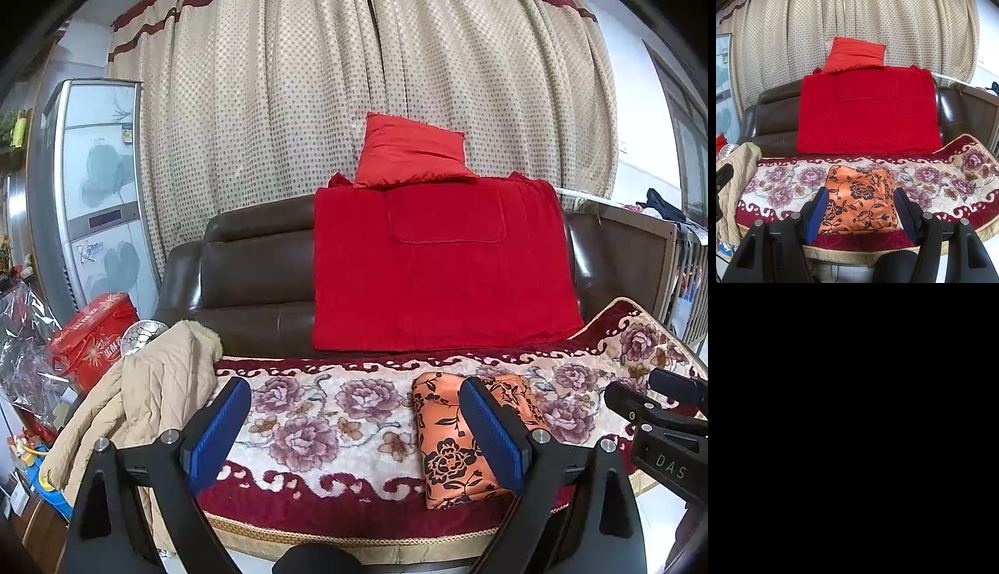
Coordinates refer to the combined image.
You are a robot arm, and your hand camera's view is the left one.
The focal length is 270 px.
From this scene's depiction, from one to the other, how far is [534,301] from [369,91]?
0.959 meters

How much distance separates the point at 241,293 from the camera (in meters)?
0.839

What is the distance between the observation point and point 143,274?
972 millimetres

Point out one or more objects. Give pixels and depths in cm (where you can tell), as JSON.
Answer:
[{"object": "sofa cover", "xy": [318, 411], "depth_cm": 50.1}, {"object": "red box", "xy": [90, 336]}, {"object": "beige quilted jacket", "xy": [146, 397], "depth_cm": 39.3}]

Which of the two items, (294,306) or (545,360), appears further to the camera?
(294,306)

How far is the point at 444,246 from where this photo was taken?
739 mm

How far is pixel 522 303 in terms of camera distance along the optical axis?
0.672 m

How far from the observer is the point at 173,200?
3.134 ft

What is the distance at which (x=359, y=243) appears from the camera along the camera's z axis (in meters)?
0.780

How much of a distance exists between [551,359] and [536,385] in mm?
132

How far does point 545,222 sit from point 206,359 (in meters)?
1.103

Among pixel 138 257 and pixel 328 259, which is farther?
pixel 138 257

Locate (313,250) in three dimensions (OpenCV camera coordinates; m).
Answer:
(-0.120, -0.155, 0.794)

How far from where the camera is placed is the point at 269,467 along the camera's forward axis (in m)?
0.386

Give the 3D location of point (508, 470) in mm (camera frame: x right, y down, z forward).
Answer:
(48, 52, 62)

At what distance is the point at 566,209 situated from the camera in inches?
34.35

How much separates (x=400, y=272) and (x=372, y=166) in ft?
1.232

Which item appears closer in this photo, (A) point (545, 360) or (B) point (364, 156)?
(A) point (545, 360)
